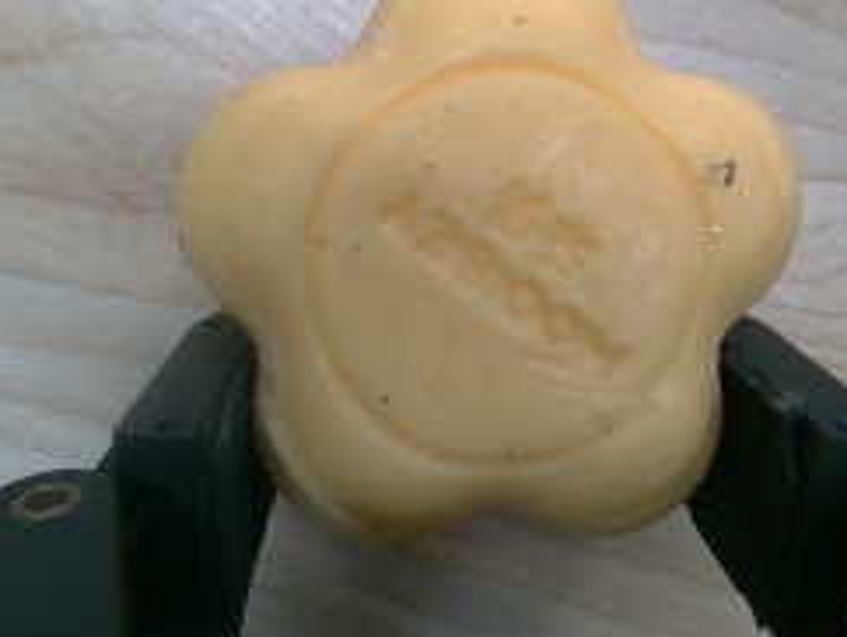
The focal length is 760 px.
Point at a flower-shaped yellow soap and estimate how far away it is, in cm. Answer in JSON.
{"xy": [488, 204], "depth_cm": 6.6}
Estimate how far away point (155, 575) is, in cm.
7.0
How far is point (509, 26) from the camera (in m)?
0.067
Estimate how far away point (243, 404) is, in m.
0.077
